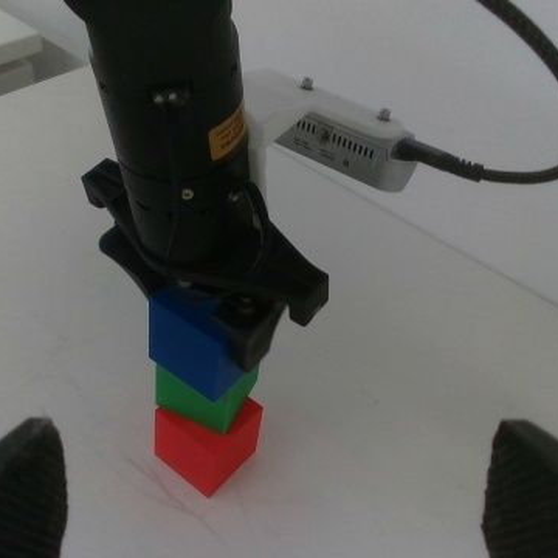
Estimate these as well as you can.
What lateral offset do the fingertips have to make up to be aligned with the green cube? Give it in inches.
1.0 left
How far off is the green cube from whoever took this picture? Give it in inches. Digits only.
16.5
